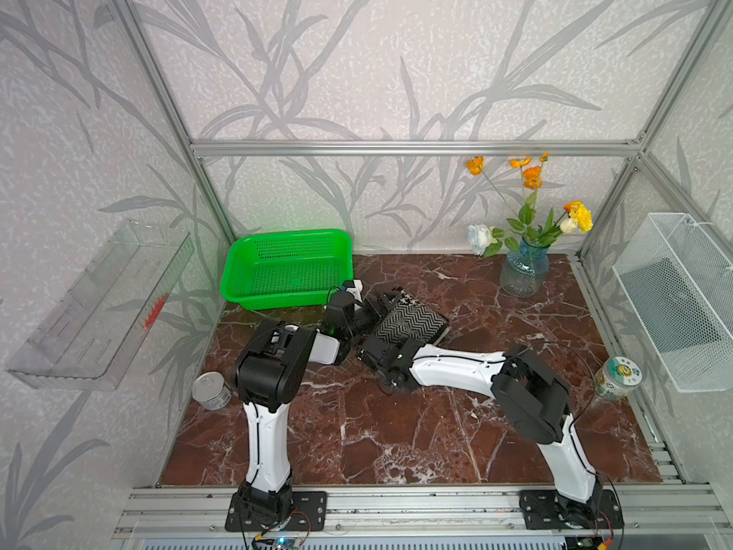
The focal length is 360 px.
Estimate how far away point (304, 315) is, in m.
1.074
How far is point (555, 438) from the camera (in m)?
0.529
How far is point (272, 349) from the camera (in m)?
0.620
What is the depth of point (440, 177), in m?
1.061
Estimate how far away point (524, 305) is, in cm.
109.9
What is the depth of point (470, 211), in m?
1.157
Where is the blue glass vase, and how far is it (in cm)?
(523, 270), 103.2 cm
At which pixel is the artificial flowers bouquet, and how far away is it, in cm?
(536, 225), 98.4 cm
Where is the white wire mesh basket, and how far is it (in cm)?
(661, 269), 94.3 cm
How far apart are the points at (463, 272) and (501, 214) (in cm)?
22.0
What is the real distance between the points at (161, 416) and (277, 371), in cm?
54.0
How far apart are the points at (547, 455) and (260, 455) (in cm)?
47.7
